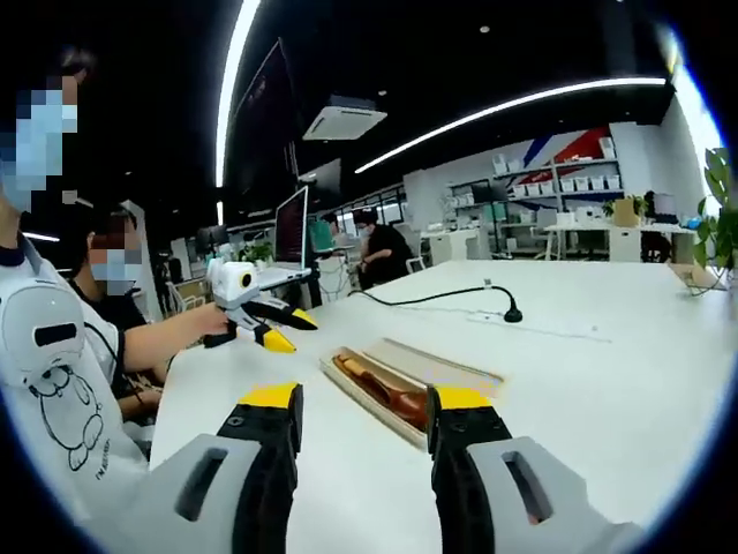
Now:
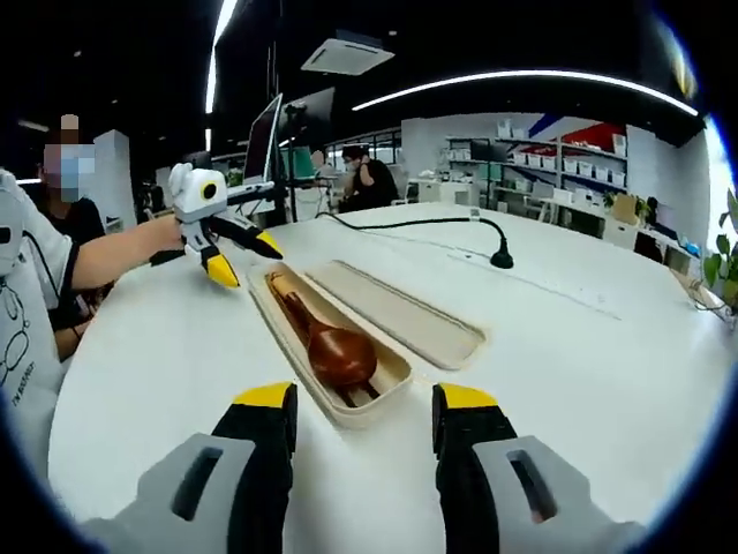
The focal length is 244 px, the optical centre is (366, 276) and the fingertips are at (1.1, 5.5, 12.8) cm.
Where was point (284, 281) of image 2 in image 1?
[353, 362]
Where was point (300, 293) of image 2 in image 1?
[370, 371]
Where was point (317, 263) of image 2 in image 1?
[369, 343]
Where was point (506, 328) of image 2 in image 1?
[524, 372]
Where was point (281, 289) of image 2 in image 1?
[354, 369]
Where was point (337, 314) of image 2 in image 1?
[402, 382]
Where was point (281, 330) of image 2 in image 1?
[364, 398]
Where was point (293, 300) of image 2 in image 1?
[367, 377]
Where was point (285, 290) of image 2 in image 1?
[358, 370]
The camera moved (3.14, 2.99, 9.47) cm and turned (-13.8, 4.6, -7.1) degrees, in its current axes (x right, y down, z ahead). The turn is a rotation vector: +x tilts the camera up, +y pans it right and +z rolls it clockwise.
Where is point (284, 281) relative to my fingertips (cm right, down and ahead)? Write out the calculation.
In image 1: (353, 362)
Lens distortion: small
Without the rotation = (353, 362) rotated by (13.8, -4.6, 7.1) degrees = (328, 297)
Disparity in x = 328 - 284 = 44 px
Pixels from centre = 328 - 366 = -38 px
Depth = (focal length × move right - pixels from centre × move ahead) / disparity = (244 × 3.14 - (-38) × 9.47) / 44 = (766.16 - (-359.86)) / 44 = 1126.02 / 44 = 25.6 cm
Right of the camera ≈ -9.0 cm
Down from the camera ≈ 0.5 cm
From the fingertips = (right, down, depth) - fingertips = (-9.0, 0.5, 25.6) - (1.1, 5.5, 12.8) = (-10.1, -5.0, 12.8) cm
If I closed now, would that point be between the fingertips? no
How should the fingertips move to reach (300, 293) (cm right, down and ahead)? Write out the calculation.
In image 1: (370, 371)
Lens distortion: small
Without the rotation = (370, 371) rotated by (13.8, -4.6, 7.1) degrees = (343, 307)
Disparity in x = 343 - 300 = 43 px
Pixels from centre = 343 - 366 = -23 px
Depth = (focal length × move right - pixels from centre × move ahead) / disparity = (244 × 3.14 - (-23) × 9.47) / 43 = (766.16 - (-217.81)) / 43 = 983.97 / 43 = 22.9 cm
Right of the camera ≈ -6.4 cm
Down from the camera ≈ 1.7 cm
From the fingertips = (right, down, depth) - fingertips = (-6.4, 1.7, 22.9) - (1.1, 5.5, 12.8) = (-7.5, -3.8, 10.1) cm
If I closed now, would that point be between the fingertips? no
